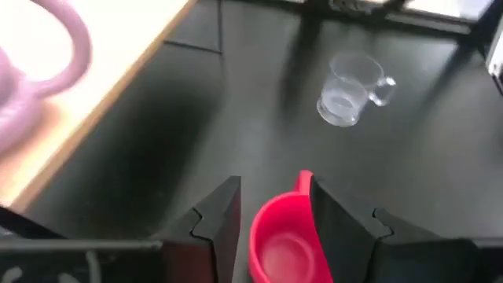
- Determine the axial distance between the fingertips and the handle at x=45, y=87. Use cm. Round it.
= 9
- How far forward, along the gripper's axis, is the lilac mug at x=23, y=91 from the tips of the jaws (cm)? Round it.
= 7
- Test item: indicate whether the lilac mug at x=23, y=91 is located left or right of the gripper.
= left
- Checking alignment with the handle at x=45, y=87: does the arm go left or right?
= left
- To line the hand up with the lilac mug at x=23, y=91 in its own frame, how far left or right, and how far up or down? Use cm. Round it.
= 16 to the left; 3 up
